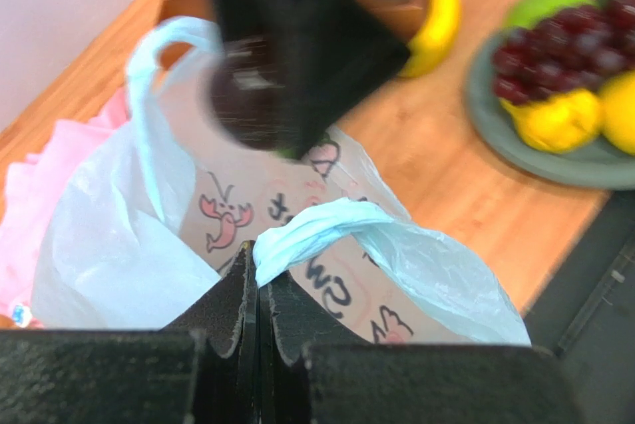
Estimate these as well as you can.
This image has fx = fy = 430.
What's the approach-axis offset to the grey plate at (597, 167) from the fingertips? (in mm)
192 millimetres

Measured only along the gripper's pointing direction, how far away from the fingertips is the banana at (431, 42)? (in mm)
360 millimetres

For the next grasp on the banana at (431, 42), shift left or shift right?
right

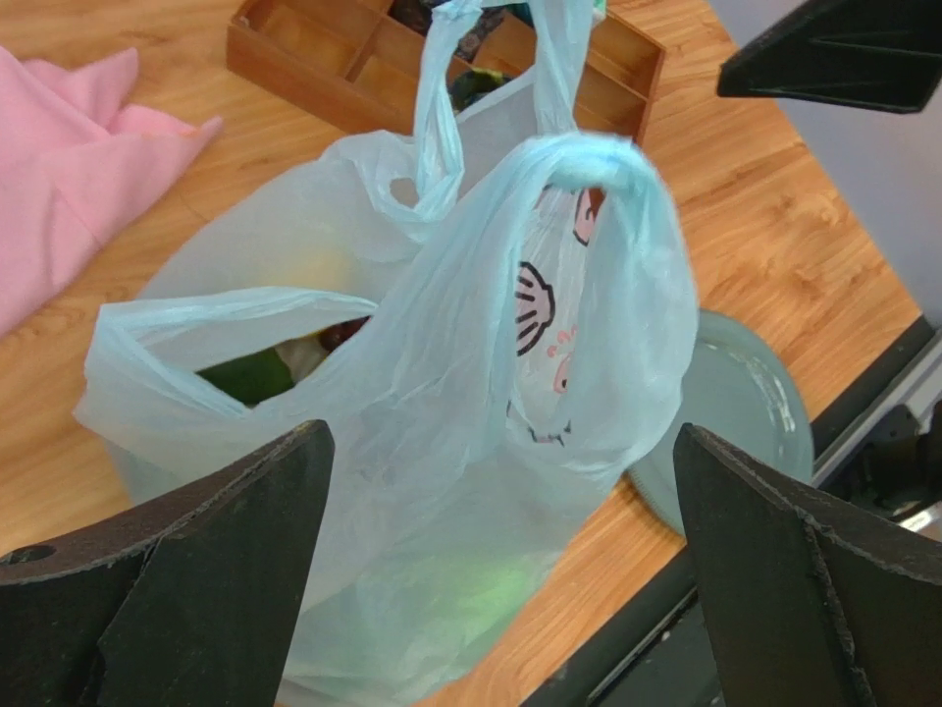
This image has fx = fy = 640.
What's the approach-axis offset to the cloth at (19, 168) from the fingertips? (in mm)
258 millimetres

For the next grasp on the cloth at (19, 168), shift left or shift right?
left

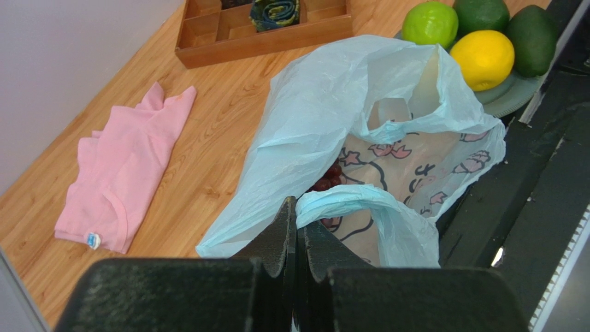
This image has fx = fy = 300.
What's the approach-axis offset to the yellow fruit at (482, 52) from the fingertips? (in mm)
278 millimetres

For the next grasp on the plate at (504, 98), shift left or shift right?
right

